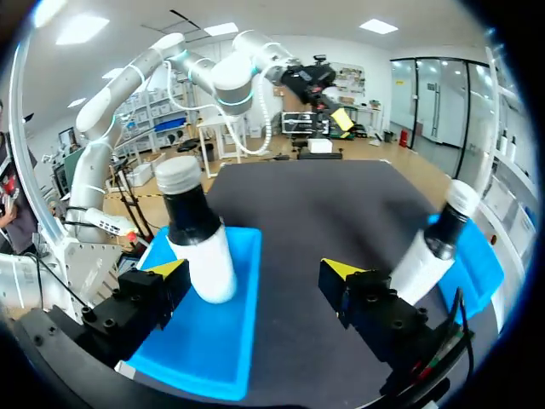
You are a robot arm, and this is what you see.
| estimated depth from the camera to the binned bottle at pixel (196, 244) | 15.3 cm |
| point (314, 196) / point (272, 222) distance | 14.5 cm |
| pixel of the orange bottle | orange bottle not visible |
